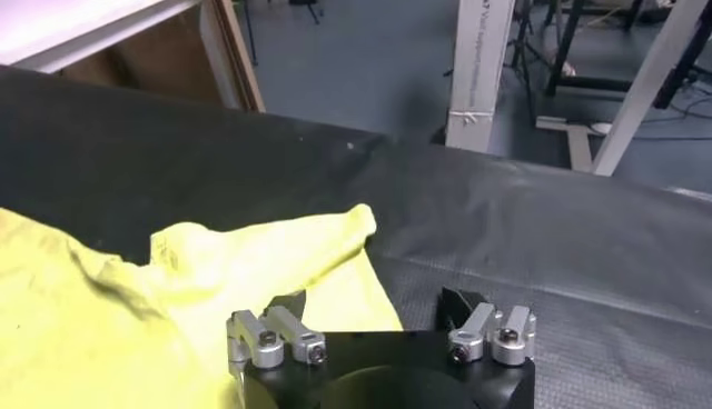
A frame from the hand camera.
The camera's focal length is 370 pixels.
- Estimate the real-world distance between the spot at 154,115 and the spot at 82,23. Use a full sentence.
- The spot at 154,115 and the spot at 82,23 sit about 48.5 cm from each other.
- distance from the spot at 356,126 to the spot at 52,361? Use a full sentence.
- From the spot at 356,126 to the spot at 52,361 it is 169.8 cm.
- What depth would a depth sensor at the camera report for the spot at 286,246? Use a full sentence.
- The range from the camera to the spot at 286,246 is 25.9 cm.
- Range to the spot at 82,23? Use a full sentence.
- From where the picture was taken, the spot at 82,23 is about 69.2 cm away.
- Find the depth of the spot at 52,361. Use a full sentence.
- From the viewpoint of this photo, the spot at 52,361 is 21.1 cm away.
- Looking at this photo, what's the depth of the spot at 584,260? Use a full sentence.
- From the viewpoint of this photo, the spot at 584,260 is 23.7 cm away.
